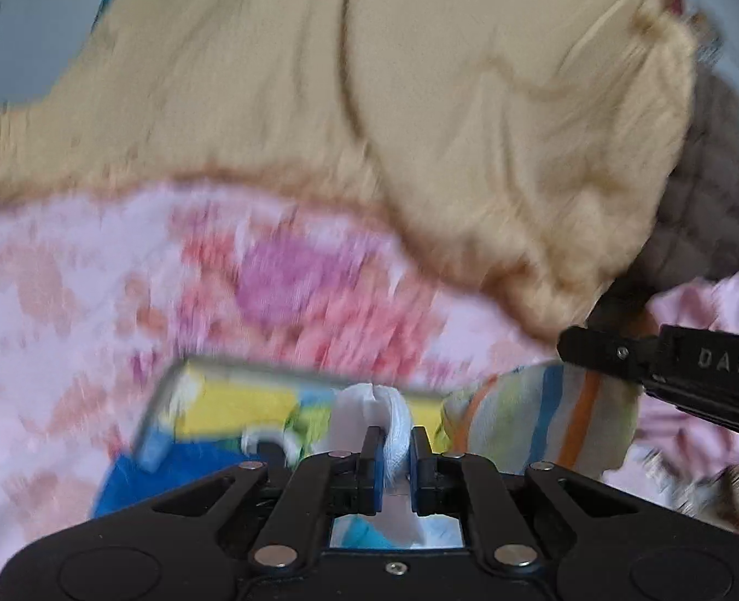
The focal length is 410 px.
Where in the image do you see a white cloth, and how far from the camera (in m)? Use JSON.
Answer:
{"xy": [385, 422], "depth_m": 0.133}

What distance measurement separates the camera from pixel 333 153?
1.781ft

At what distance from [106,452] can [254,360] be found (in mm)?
164

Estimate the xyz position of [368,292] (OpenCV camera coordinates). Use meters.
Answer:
(-0.001, -0.010, 0.476)

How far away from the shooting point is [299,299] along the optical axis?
44.0 centimetres

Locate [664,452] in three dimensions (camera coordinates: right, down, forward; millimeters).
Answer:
(325, 162, 342)

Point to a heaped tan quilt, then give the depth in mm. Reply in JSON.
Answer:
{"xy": [391, 127], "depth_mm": 593}

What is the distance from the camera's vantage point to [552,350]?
1.814 feet

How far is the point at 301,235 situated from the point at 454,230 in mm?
183

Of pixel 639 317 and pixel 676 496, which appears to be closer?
pixel 676 496

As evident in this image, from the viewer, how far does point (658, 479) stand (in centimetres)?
32.6

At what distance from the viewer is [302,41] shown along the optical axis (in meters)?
0.599

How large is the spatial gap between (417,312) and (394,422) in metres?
0.351

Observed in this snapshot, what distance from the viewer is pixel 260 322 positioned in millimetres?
410

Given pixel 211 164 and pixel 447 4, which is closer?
pixel 211 164

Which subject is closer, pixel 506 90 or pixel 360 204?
pixel 360 204

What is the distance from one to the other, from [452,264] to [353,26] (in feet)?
1.602

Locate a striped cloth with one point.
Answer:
(534,422)

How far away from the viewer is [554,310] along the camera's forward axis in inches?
20.01

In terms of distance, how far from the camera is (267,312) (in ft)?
1.374
